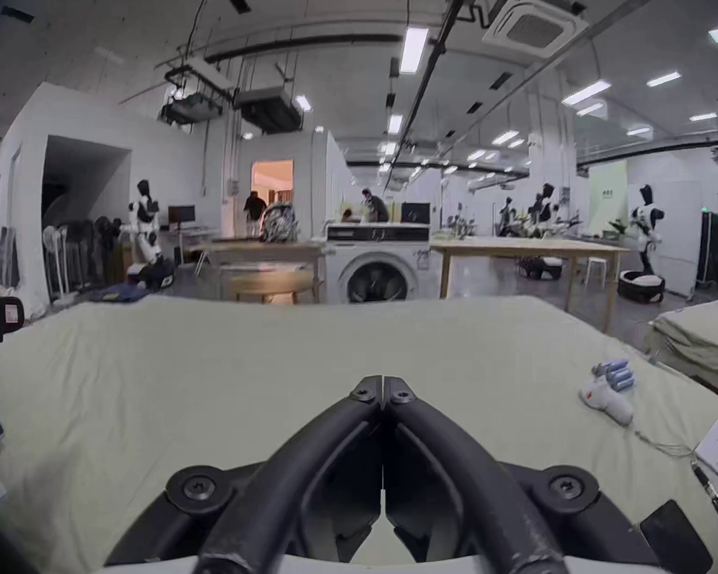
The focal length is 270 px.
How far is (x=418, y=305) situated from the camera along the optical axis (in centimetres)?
97.8

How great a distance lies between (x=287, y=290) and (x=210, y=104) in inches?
216.59

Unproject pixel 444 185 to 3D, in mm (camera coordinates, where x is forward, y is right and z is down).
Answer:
(7597, 2642, -3156)

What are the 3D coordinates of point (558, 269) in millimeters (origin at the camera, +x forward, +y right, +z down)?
(3391, 3137, -210)

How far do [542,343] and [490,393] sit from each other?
0.973 feet

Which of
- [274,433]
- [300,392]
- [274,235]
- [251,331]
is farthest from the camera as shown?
[274,235]

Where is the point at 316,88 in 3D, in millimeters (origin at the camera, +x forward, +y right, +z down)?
(6832, -1497, -6233)

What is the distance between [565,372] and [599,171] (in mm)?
5394

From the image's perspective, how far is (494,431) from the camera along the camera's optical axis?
0.35 meters

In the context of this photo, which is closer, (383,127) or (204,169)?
(204,169)

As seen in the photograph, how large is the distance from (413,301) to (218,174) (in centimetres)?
616.4

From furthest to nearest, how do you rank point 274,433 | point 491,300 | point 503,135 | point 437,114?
1. point 437,114
2. point 503,135
3. point 491,300
4. point 274,433

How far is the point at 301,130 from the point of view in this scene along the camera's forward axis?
230.96 inches

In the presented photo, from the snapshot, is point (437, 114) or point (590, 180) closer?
point (590, 180)

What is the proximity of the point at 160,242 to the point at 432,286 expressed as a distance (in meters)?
5.55

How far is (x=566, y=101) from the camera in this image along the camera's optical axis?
3.15 metres

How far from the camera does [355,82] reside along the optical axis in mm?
6548

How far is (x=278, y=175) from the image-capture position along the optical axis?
20.970 ft

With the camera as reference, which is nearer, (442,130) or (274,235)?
(274,235)

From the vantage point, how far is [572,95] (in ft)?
9.51

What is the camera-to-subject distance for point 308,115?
7916mm

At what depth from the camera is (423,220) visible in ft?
25.66

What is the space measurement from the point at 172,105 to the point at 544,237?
7.65 meters
